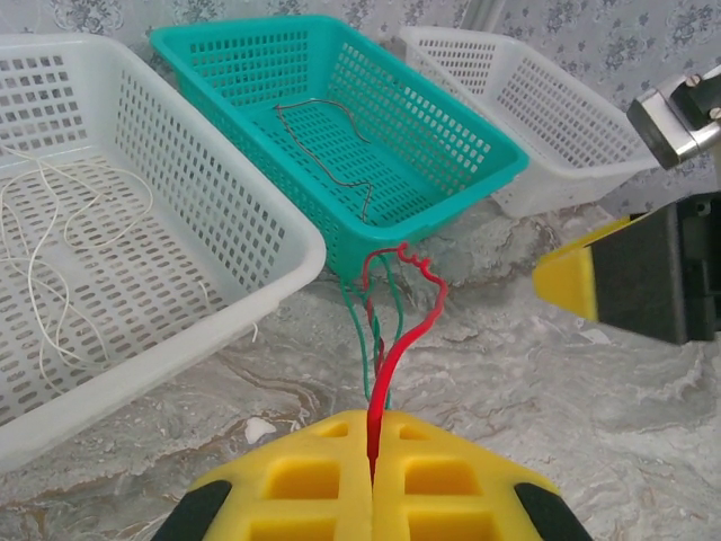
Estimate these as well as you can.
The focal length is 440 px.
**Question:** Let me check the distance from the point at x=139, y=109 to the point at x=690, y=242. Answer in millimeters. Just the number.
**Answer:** 437

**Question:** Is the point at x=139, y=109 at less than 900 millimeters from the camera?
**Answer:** yes

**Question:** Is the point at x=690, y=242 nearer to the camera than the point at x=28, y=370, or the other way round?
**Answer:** point at x=690, y=242

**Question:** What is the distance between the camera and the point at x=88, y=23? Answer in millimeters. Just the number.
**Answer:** 452

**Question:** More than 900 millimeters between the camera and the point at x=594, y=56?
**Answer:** no

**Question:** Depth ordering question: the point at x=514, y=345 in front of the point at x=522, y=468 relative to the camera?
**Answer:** no

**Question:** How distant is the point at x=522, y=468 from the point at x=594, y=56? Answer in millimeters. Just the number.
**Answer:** 763

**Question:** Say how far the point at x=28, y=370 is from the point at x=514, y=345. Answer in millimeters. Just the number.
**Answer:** 402

